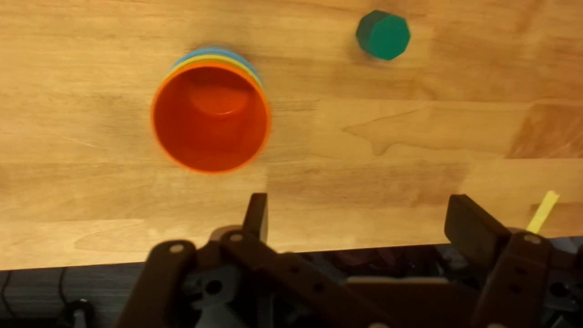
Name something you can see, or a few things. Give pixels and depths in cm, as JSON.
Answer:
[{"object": "orange cup", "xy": [211, 136], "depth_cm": 29.5}]

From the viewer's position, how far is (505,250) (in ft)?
0.339

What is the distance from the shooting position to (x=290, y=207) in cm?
41.9

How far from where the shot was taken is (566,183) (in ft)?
1.581

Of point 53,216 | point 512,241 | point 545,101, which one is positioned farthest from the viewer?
point 545,101

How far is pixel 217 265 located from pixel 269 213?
12.18 inches

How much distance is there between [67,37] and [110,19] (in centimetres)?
4.1

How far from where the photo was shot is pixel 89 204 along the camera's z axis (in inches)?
14.61

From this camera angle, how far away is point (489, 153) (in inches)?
16.86

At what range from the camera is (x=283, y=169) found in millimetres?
389

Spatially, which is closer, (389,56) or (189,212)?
(389,56)

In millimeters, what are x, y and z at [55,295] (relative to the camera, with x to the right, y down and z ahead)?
(-925, 504, 1304)

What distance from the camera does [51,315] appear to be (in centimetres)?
135.3

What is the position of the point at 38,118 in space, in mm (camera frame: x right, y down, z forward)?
(-240, -45, 316)

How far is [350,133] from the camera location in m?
0.379

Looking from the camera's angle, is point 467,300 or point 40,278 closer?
point 467,300

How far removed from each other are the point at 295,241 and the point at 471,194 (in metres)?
0.250

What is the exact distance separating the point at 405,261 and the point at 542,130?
0.738 metres
